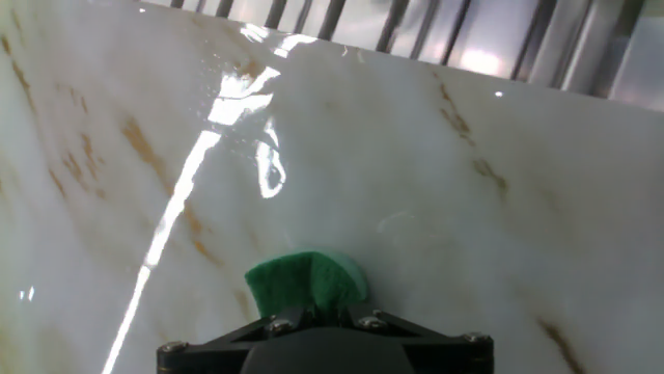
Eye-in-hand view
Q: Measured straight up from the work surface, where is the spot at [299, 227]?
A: It's 0.0 cm up.
